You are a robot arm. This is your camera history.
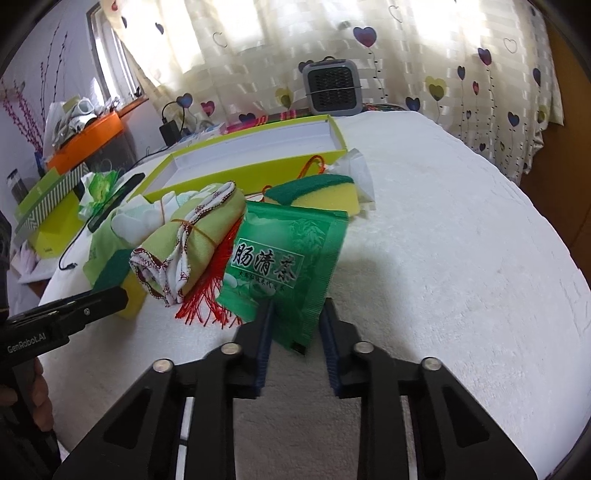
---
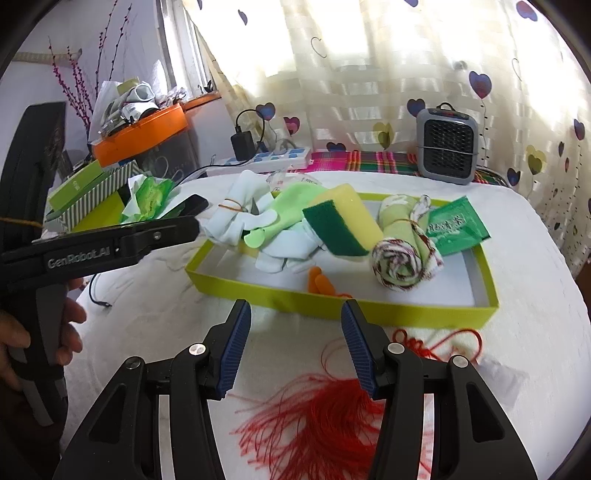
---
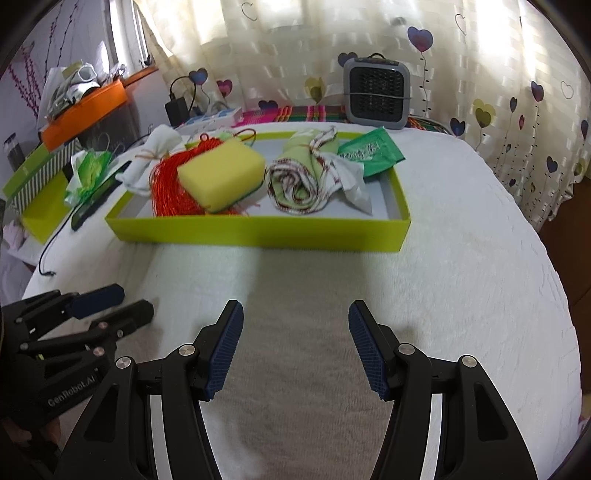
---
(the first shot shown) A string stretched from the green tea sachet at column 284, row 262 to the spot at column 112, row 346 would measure 16.6 centimeters.
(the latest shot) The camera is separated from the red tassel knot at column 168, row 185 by 17.5 centimeters.
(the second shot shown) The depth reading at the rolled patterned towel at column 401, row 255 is 16.4 centimeters.
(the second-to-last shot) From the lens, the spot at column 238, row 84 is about 41.5 centimeters away.
